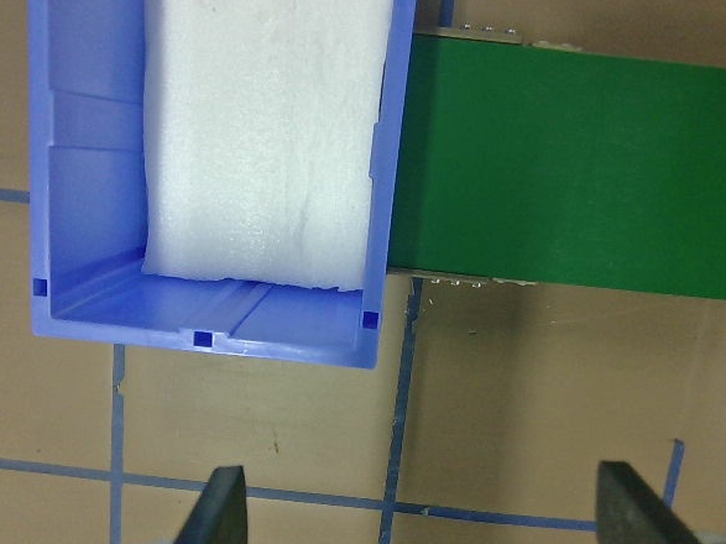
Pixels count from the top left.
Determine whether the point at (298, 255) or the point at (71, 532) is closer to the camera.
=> point at (298, 255)
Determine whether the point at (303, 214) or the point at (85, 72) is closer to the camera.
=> point at (85, 72)
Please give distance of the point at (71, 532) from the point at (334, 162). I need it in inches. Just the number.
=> 16.5
